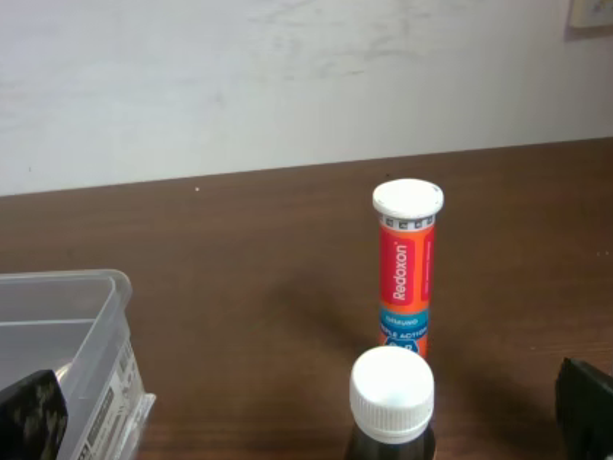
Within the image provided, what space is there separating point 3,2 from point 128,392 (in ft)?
1.682

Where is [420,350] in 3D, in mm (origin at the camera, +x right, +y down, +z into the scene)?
(66, 70, 280)

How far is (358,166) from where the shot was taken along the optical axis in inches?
23.77

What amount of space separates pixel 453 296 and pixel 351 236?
0.395 ft

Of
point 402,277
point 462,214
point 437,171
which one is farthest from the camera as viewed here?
point 437,171

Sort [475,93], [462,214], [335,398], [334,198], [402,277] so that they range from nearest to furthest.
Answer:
[402,277] → [335,398] → [462,214] → [334,198] → [475,93]

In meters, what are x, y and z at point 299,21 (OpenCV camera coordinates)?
(-0.009, -0.249, 0.557)

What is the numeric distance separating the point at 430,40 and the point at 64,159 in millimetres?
498

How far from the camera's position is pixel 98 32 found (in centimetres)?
54.7

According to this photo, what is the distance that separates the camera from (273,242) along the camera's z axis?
46.2 cm

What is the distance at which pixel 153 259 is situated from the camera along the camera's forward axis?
452 mm

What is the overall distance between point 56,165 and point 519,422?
612 mm

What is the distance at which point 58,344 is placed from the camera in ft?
0.940

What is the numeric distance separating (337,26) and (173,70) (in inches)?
8.11

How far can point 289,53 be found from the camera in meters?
0.574

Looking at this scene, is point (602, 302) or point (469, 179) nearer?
point (602, 302)

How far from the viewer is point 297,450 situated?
268 mm

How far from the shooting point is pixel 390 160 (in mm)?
610

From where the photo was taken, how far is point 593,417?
77mm

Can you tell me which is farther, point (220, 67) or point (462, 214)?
point (220, 67)

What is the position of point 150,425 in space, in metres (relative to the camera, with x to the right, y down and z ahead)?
(-0.096, 0.121, 0.288)

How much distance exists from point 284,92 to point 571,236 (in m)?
0.362

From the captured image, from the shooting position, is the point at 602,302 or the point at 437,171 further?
the point at 437,171
